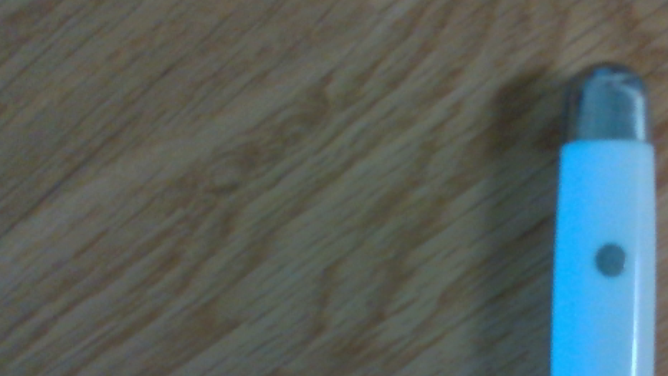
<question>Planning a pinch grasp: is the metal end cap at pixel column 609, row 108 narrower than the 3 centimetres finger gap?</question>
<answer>Yes.</answer>
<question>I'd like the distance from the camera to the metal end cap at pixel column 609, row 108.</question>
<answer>13.6 centimetres.</answer>
